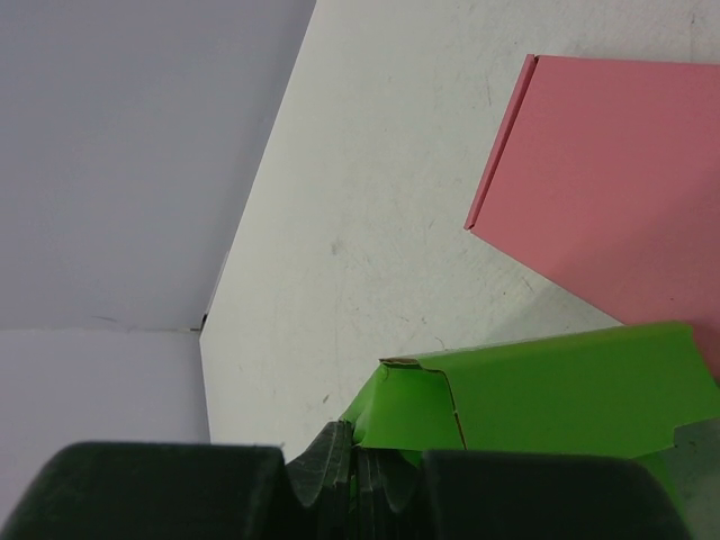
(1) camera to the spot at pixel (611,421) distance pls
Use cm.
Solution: 12.0 cm.
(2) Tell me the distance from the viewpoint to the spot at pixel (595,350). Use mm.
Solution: 121 mm.
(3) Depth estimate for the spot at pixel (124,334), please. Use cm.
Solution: 81.1 cm.
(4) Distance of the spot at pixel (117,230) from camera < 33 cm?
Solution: No.
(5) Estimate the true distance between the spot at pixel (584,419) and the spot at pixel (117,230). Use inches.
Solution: 26.7 in.
